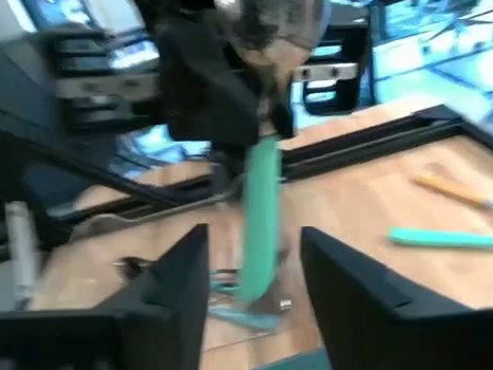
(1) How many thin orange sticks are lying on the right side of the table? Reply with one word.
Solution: One
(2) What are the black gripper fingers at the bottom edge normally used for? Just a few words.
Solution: Grasping and holding objects
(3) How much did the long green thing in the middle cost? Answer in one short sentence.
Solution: I can't tell its price from the photo.
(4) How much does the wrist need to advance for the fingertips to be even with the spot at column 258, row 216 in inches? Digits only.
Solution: 1.8
